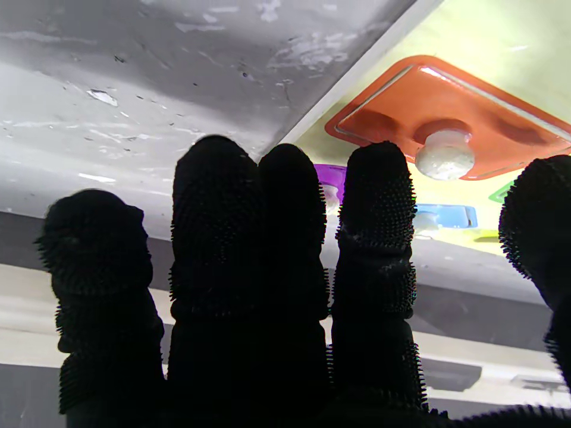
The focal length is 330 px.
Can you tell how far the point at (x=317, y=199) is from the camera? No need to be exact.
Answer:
0.09 m
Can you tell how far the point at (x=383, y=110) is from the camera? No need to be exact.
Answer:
0.09 m
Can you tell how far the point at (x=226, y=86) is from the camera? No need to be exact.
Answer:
0.09 m
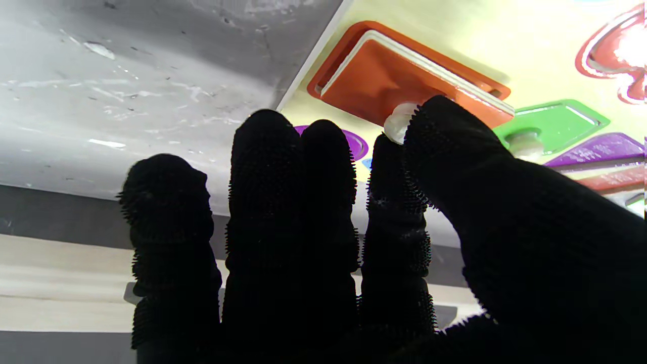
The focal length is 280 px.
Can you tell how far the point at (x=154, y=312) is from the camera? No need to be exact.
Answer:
0.09 m
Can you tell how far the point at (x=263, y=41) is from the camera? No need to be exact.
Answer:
0.08 m
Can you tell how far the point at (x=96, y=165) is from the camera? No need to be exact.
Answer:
0.22 m
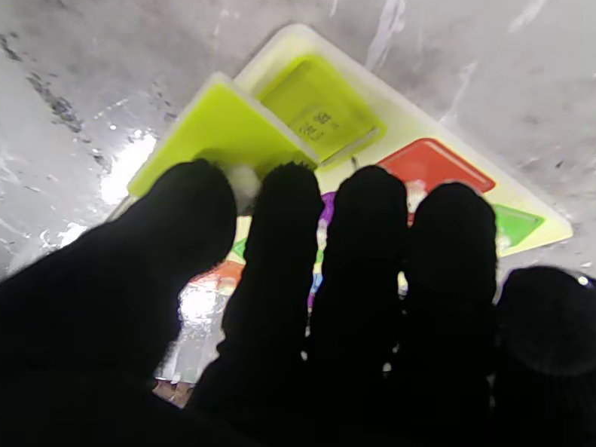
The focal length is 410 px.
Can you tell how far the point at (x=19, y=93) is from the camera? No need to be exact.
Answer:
0.15 m
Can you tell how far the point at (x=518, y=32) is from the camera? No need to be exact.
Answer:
0.12 m
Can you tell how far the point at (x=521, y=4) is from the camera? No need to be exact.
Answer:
0.11 m
